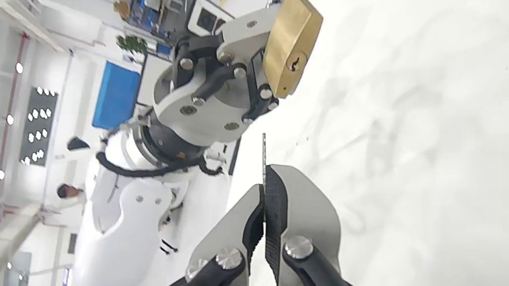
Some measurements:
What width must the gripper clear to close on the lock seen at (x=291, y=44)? 2.9 centimeters
